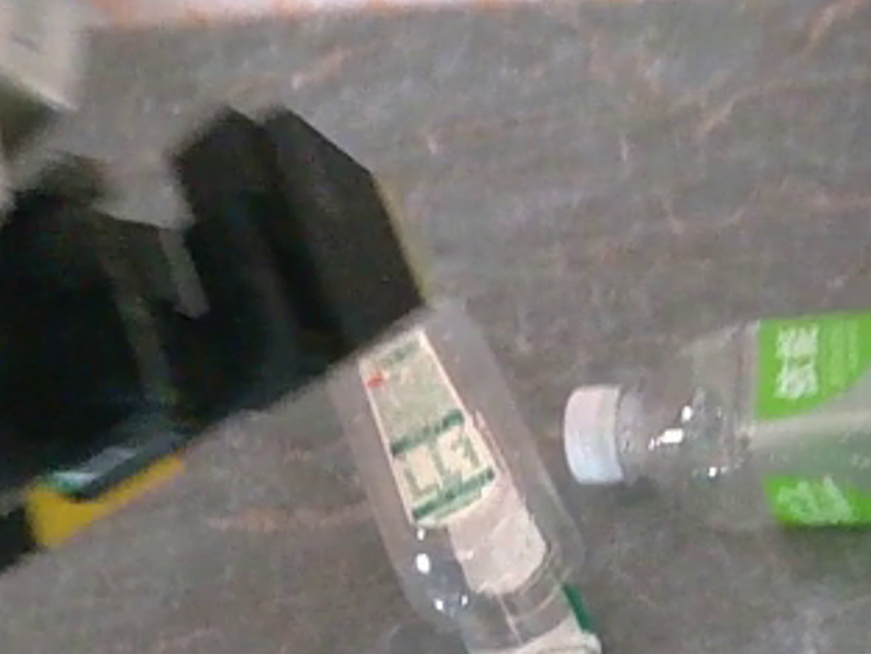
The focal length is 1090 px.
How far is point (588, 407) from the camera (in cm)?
36.2
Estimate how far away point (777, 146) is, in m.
0.451
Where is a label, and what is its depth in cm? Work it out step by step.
Location: (441, 455)
Endpoints: (384, 447), (466, 412)
Apparent span = sqrt((466 - 384)**2 + (447 - 412)**2) = 89 px
True span ~ 2.9 cm
Distance from the camera = focal length * true span / apparent span = 1090 * 2.9 / 89 = 35.5 cm
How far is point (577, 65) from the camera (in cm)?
52.0
